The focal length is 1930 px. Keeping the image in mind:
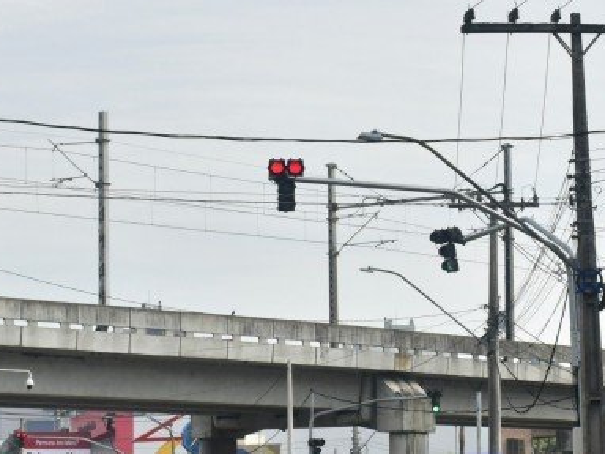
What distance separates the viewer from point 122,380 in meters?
58.2

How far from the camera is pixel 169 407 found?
61.1m

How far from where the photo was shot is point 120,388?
58.2m

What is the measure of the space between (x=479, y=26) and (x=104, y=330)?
2685cm

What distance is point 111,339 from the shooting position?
56599 mm

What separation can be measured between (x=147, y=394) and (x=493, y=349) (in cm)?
1643

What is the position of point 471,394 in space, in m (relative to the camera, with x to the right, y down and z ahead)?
(6.10, 6.05, 69.21)

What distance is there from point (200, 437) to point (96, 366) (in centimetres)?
1721

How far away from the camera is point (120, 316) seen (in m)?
56.8

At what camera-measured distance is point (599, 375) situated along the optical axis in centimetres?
2883

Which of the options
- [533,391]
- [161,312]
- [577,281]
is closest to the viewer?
[577,281]

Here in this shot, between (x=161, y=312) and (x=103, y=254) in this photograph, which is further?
(x=103, y=254)

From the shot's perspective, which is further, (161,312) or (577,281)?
(161,312)

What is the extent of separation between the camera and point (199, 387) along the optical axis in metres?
59.9

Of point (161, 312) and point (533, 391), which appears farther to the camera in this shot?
point (533, 391)

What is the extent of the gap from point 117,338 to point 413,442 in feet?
46.1

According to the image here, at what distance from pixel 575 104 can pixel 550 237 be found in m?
2.52

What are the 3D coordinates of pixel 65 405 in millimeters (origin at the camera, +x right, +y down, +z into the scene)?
(-7330, 5543, 60180)

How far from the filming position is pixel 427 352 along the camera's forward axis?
2574 inches

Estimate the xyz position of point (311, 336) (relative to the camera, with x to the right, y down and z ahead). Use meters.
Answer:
(0.28, 3.56, 62.85)

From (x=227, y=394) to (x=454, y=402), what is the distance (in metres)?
10.6

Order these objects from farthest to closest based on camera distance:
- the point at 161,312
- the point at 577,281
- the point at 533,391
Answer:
the point at 533,391, the point at 161,312, the point at 577,281

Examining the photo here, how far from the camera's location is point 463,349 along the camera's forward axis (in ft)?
218
